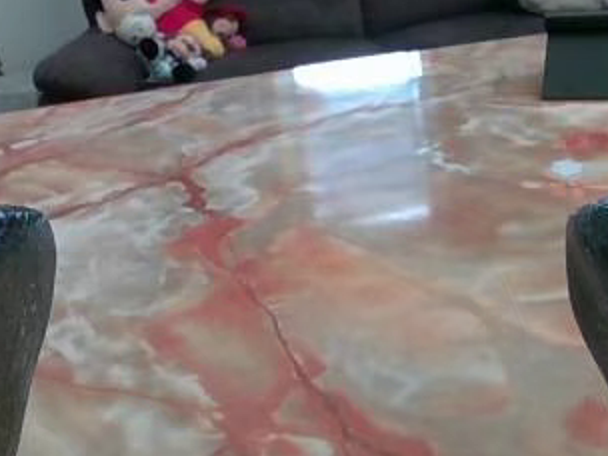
Q: how far apart the point at x=121, y=429 and the spot near x=587, y=57
In centimetres, please.
A: About 51.3cm apart.
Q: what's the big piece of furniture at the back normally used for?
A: it's a sofa, so it's normally used for sitting or lounging on.
Q: How far does the camera sit from the point at x=371, y=359 (centimetres)?
A: 37.3cm from the camera.
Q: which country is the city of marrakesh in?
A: marrakesh is in morocco.
Q: the point at x=389, y=341 further from lens than the point at x=81, y=135
Yes or no?
A: no
Q: Which sits in front relative to the camera, the point at x=387, y=455 or the spot near x=587, y=57?
A: The point at x=387, y=455, by the look of it.
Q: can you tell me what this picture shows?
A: it shows a shiny marble-patterned surface in red, cream and grey between two dark gripper fingers, with a dark sofa and some soft toys behind it.
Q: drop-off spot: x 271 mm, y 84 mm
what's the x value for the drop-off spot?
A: the x value for the drop-off spot is 271 mm.
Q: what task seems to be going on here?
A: nothing clear yet, the gripper's just open over a table
